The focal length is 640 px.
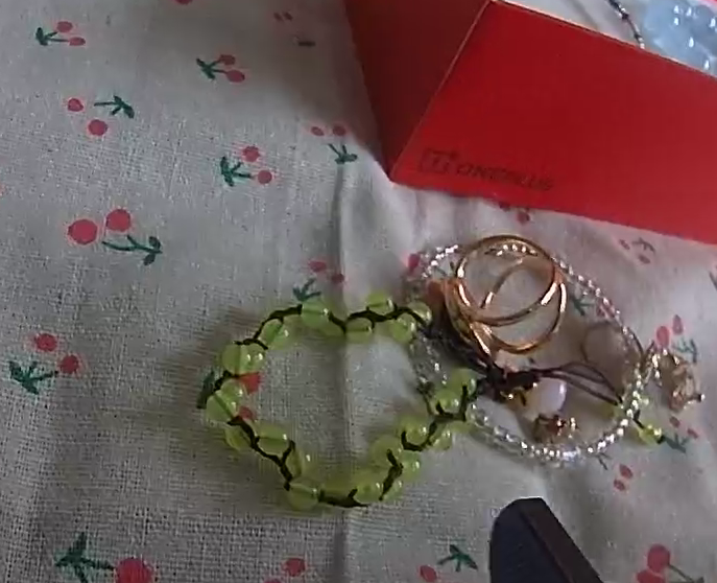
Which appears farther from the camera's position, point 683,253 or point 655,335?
point 683,253

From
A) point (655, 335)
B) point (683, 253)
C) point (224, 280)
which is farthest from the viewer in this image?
point (683, 253)

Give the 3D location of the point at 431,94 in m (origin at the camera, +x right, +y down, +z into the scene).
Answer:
(0.018, -0.046, 0.175)

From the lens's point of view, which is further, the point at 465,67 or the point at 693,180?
the point at 693,180

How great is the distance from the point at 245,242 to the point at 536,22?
0.266ft

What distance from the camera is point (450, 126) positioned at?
0.597 ft

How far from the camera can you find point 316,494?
135 mm

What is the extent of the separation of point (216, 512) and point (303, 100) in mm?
106

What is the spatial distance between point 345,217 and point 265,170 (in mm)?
21

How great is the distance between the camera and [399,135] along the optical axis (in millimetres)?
188

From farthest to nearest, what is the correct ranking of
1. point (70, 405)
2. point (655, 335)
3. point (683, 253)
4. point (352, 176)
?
point (683, 253)
point (655, 335)
point (352, 176)
point (70, 405)

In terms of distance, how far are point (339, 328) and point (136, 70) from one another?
0.256 ft

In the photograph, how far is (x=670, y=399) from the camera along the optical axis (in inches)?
7.56

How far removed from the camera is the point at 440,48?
0.172 meters

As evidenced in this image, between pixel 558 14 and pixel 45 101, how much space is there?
14.2cm

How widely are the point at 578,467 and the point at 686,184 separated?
0.097 meters

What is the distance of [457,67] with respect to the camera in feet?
0.549

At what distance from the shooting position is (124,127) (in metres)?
0.161

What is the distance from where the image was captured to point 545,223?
0.210 m

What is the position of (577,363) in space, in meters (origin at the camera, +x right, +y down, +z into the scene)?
(0.055, 0.018, 0.185)

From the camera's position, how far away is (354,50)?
21.2cm

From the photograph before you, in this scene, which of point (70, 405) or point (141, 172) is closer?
point (70, 405)

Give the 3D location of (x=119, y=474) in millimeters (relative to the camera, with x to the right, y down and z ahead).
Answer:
(-40, 31, 122)
